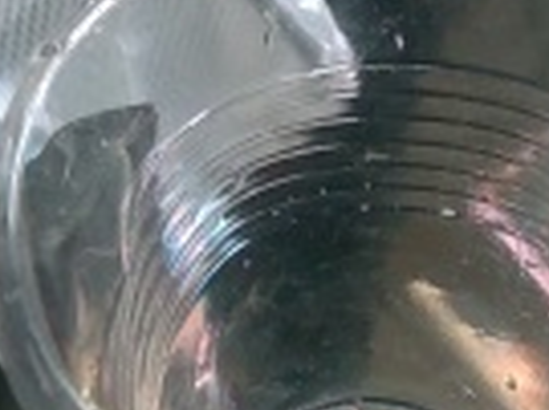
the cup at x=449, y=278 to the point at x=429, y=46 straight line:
4.5 cm
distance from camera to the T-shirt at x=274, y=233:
Can't see any T-shirt
